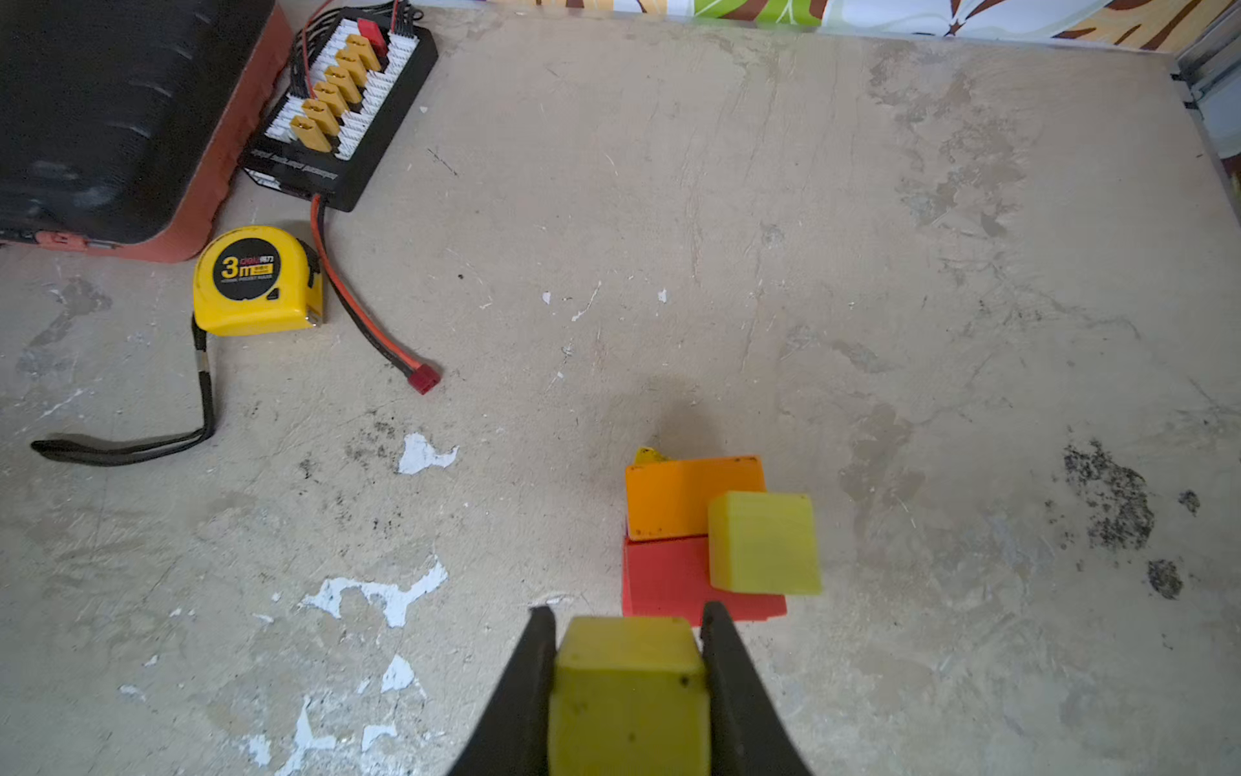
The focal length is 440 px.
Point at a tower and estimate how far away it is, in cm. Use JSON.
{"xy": [692, 511], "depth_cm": 17.6}
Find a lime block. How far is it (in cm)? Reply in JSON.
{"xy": [627, 699], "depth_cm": 7.6}
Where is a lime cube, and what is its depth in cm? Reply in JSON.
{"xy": [764, 540], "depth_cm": 14.4}
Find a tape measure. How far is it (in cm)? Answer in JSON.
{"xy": [256, 282], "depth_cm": 23.3}
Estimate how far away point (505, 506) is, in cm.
23.0
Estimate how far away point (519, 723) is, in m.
0.068
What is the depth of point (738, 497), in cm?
14.9
